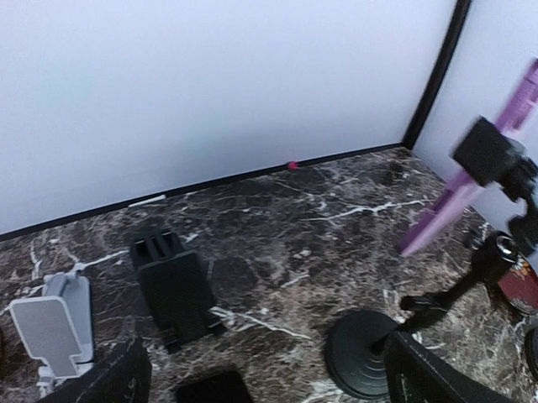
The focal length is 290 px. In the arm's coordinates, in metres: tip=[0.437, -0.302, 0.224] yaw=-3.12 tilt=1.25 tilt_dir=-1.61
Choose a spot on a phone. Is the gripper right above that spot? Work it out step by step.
Phone: pixel (223, 388)
Spot straight below the gripper: below the image
Offset right in the image ≈ -0.012 m
Offset up in the image ≈ 0.025 m
Image right, in the arm's axes = (cos(yaw), sin(yaw)) = (cos(-3.12), sin(-3.12)) = (-1.000, -0.022)
Image up, in the arm's axes = (-sin(yaw), cos(yaw)) = (0.022, -1.000)
Move = offset right × image right + offset up × image up = -0.012 × (-1.000, -0.022) + 0.025 × (0.022, -1.000) = (0.013, -0.025) m
Goal = tip + move = (0.437, -0.302) + (0.013, -0.025) = (0.450, -0.327) m
Distance to move = √(0.013² + (-0.025)²) = 0.028 m
Lined up (within 0.02 m)? 0.028 ≥ 0.02, so no
